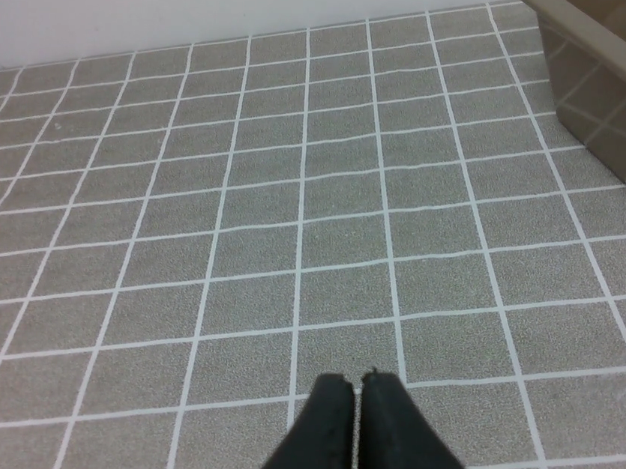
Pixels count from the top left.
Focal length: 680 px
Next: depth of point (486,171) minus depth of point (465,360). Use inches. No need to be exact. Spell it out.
Four inches
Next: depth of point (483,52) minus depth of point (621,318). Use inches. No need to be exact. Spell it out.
Eight inches
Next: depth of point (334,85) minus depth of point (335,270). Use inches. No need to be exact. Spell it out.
Six inches
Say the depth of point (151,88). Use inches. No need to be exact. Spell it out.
Twenty inches
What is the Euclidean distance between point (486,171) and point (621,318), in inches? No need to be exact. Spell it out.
Five inches
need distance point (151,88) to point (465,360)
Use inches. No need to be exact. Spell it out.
Thirteen inches
